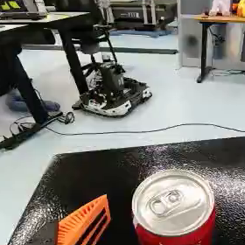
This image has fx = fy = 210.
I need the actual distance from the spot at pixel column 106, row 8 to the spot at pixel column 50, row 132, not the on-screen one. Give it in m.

Best guess: 3.949 meters.

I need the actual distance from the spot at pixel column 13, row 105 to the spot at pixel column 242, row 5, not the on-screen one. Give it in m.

Best guess: 2.589 meters.

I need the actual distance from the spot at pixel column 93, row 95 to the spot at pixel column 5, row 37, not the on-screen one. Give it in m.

Best guess: 0.858 meters.

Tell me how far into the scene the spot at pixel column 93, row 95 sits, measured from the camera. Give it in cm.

About 231.3 centimeters from the camera.

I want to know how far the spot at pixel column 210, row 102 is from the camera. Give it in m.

Around 2.119 meters.

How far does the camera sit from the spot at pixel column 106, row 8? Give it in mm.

About 5135 millimeters from the camera.

